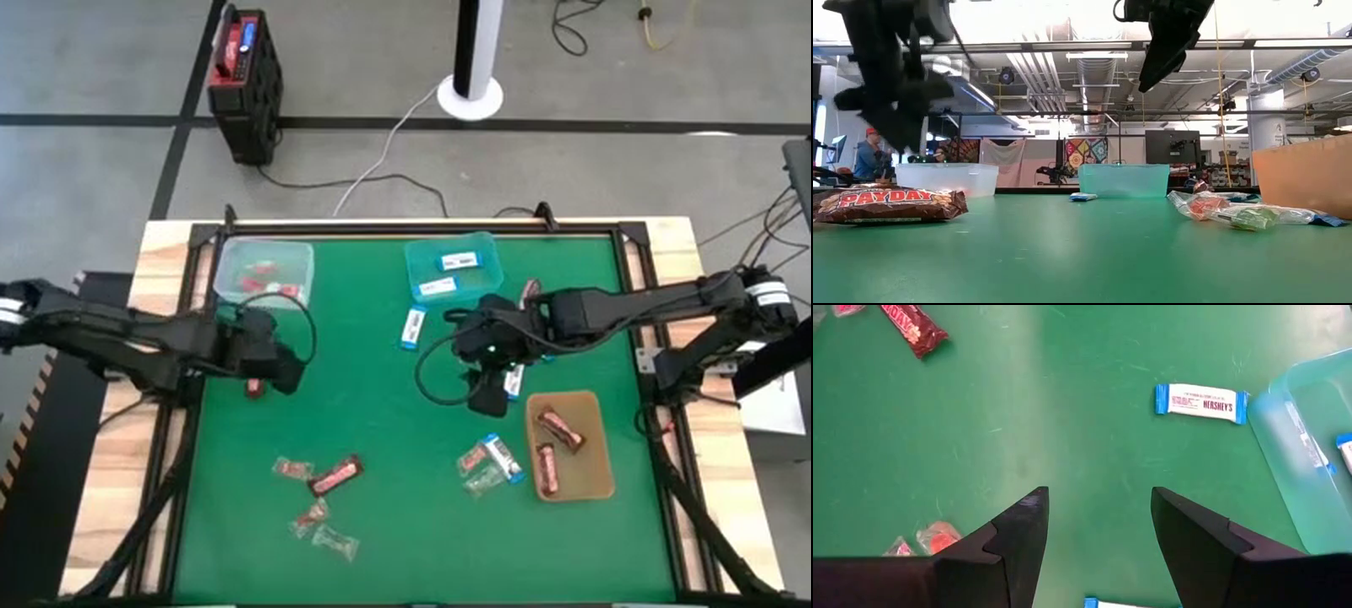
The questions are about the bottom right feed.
Q: lateral offset of the white-and-blue packet seen at (1202,400) from the end effector's fingertips. (Unit: cm) Just the number. Count right as positive.
Answer: 11.2
Tool tip moves 13 cm along its heading. Still short of the white-and-blue packet seen at (1202,400) afterwards? (yes/no)
Answer: Yes
